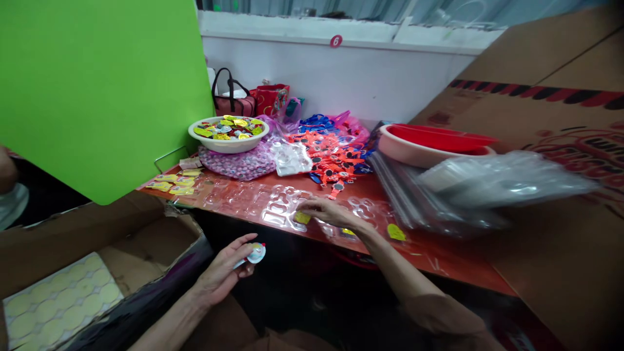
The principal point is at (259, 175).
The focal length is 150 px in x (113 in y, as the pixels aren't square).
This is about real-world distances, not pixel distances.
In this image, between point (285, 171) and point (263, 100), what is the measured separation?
1.576 ft

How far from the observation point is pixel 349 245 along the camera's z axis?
38.4cm

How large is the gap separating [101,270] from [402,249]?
0.982 metres

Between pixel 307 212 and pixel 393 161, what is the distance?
0.468m

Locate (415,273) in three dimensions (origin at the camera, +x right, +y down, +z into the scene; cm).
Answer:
(26.1, 21.7, 25.5)

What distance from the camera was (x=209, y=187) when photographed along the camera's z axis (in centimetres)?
48.7

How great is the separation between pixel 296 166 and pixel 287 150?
0.098 meters

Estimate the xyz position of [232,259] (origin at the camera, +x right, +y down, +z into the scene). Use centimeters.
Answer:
(-5.1, 20.6, 28.2)

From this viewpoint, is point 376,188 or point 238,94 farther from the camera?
point 238,94

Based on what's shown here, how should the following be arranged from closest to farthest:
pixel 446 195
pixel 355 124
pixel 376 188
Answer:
pixel 446 195 → pixel 376 188 → pixel 355 124

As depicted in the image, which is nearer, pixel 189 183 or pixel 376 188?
pixel 189 183

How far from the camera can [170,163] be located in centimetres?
55.8

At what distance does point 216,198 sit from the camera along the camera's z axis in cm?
45.7

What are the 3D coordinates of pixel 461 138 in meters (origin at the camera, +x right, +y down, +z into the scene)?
(0.601, -0.144, 0.452)

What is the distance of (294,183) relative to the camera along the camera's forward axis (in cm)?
56.6

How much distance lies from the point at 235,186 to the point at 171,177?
223mm

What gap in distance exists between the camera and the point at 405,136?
50.0 centimetres

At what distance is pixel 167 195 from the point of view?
0.465m

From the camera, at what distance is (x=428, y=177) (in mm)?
400

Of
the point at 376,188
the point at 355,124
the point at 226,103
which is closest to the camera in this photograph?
the point at 376,188

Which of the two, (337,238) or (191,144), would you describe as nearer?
(337,238)

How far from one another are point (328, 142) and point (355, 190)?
0.279m

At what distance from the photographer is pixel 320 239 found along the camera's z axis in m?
0.392
